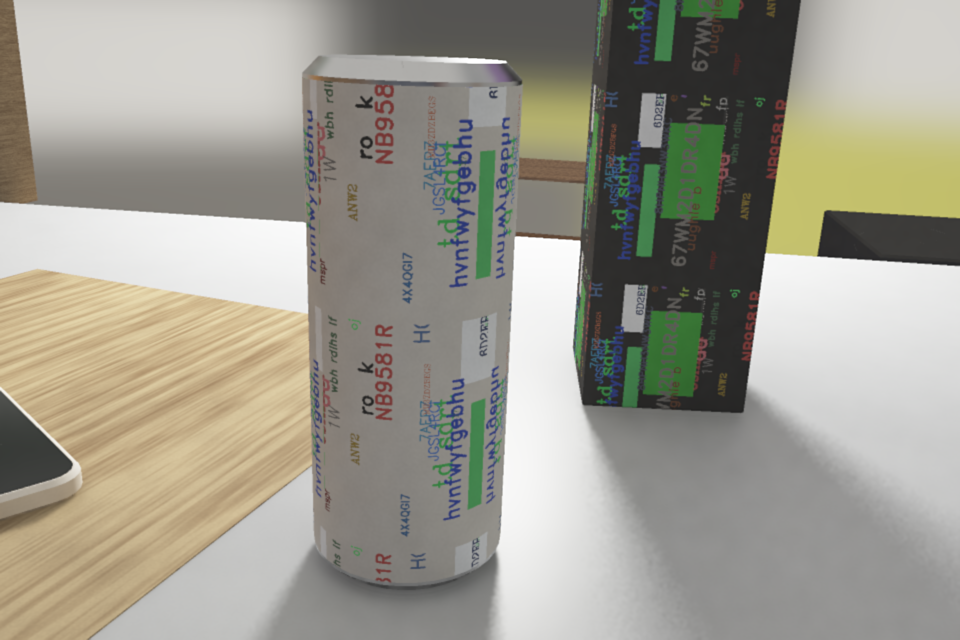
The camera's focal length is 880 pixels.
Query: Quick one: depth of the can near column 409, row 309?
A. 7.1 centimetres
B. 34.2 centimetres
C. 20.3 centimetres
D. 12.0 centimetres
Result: C. 20.3 centimetres
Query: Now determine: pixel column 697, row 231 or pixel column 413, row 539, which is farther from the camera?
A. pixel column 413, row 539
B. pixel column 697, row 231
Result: B. pixel column 697, row 231
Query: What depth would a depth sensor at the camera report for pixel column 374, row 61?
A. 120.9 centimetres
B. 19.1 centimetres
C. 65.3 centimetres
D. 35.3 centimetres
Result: B. 19.1 centimetres
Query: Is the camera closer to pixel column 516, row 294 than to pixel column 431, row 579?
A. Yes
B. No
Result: B. No
